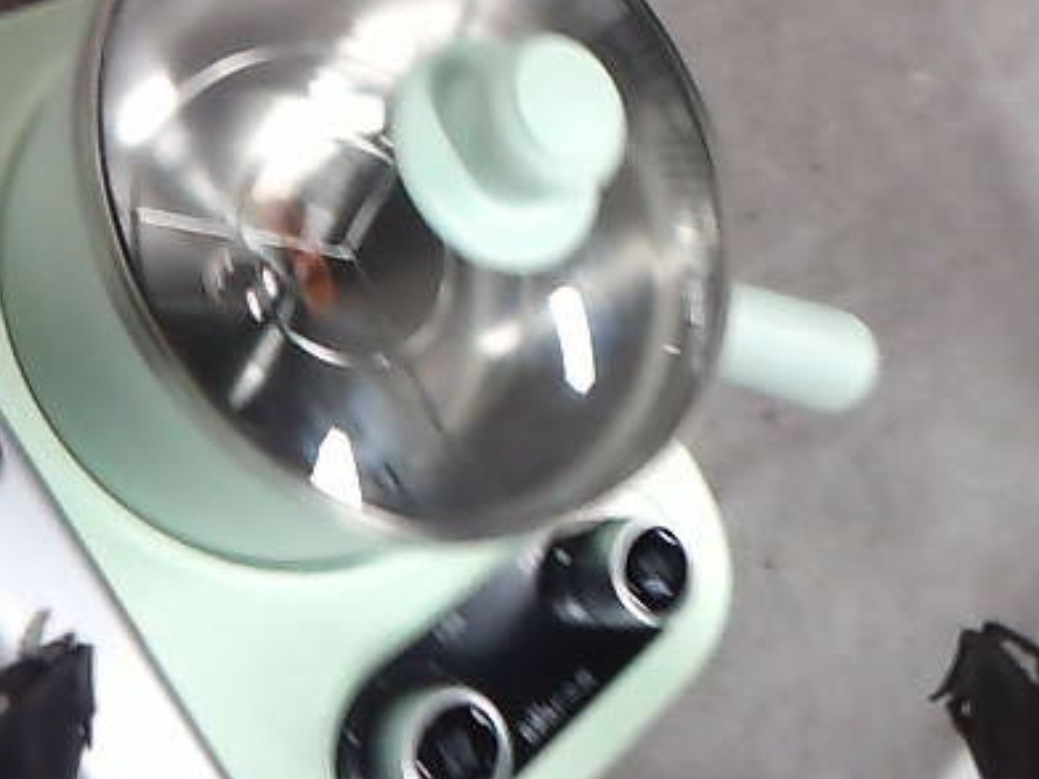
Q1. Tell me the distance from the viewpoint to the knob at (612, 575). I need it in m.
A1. About 0.353 m

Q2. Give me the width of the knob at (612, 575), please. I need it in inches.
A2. About 1.7 in

